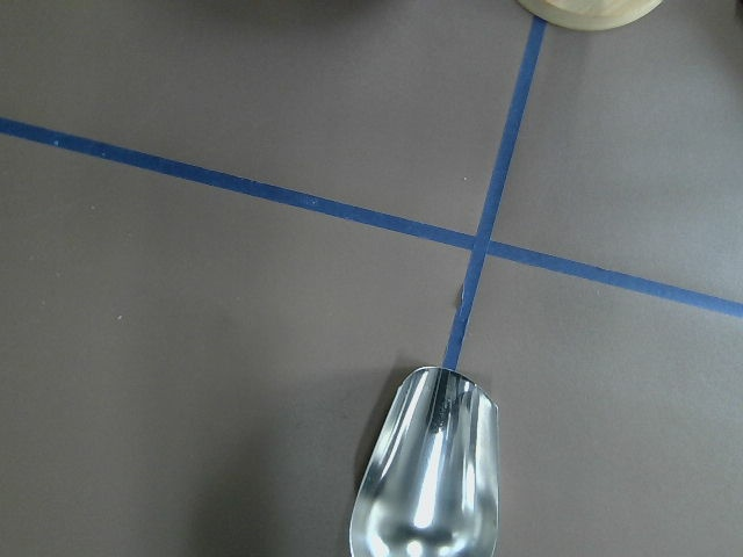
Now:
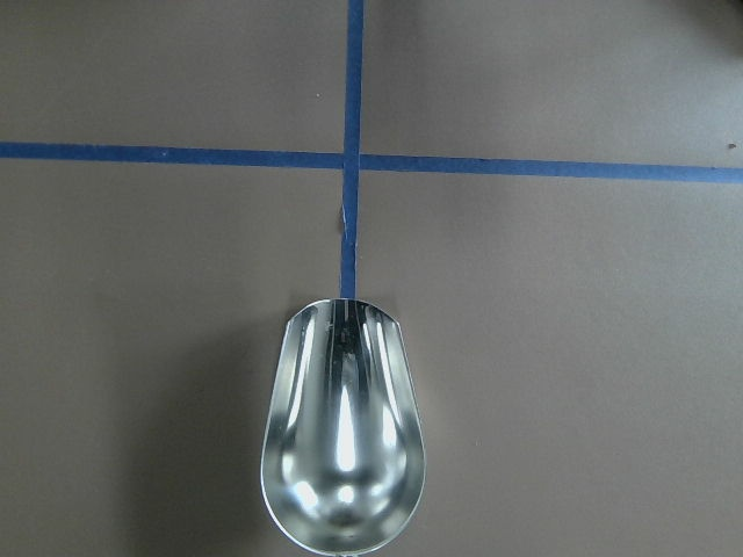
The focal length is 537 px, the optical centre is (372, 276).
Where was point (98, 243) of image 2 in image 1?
[235, 271]
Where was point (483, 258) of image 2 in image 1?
[579, 357]
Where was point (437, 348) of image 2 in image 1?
[518, 430]
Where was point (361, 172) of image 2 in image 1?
[488, 256]
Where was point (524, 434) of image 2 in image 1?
[577, 522]
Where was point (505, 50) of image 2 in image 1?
[642, 173]
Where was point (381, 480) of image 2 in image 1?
[451, 544]
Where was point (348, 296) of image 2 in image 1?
[450, 367]
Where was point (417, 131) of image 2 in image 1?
[546, 230]
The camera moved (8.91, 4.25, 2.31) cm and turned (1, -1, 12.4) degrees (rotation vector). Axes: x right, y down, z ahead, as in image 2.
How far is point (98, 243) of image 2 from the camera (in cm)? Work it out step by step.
Same point in image 1: (235, 271)
Lens distortion: small
Without the rotation = (235, 271) rotated by (-1, 1, -12.4) degrees = (248, 309)
Disparity in x = 248 - 98 = 150 px
Pixels from centre = 248 - 372 = -124 px
Depth = (focal length * move right - pixels from centre * move ahead) / disparity = (537 * 8.91 - (-124) * 2.31) / 150 = (4784.67 - (-286.44)) / 150 = 5071.11 / 150 = 33.8 cm
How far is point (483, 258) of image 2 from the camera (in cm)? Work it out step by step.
Same point in image 1: (579, 357)
Lens distortion: small
Without the rotation = (579, 357) rotated by (-1, 1, -12.4) degrees = (604, 319)
Disparity in x = 604 - 483 = 121 px
Pixels from centre = 604 - 372 = 232 px
Depth = (focal length * move right - pixels from centre * move ahead) / disparity = (537 * 8.91 - 232 * 2.31) / 121 = (4784.67 - 535.92) / 121 = 4248.75 / 121 = 35.1 cm
